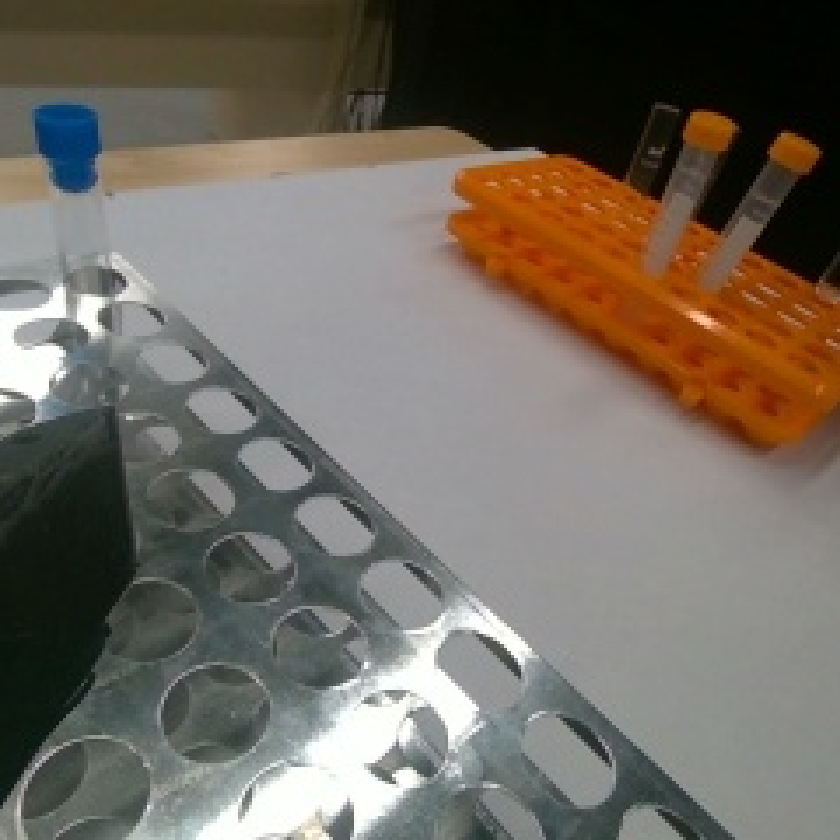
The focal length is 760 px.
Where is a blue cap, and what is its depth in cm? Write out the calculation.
Location: (64, 120)
Opposite edges: (68, 103), (68, 190)
Size in the image = 190 − 103 = 87 px
Real size ≈ 2.2 cm
Depth = focal length × real size / size in the image = 760 × 2.2 / 87 = 19.2 cm
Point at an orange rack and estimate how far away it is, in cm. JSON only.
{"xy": [761, 351], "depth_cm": 35.9}
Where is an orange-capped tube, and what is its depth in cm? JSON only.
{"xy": [792, 152], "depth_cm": 35.2}
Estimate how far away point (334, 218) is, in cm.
47.4
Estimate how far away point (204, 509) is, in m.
0.170
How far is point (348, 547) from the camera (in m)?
0.180
